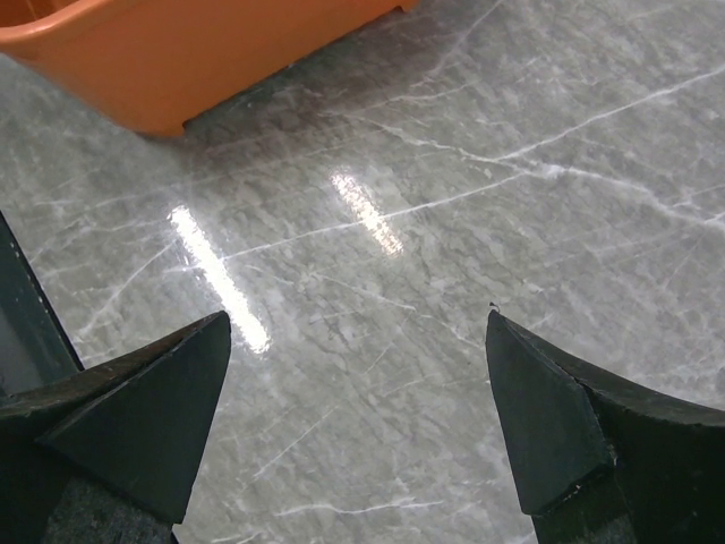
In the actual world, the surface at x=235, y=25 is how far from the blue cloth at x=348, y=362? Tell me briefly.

I don't see a blue cloth.

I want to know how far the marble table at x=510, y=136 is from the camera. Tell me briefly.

Looks like 39.1 centimeters.

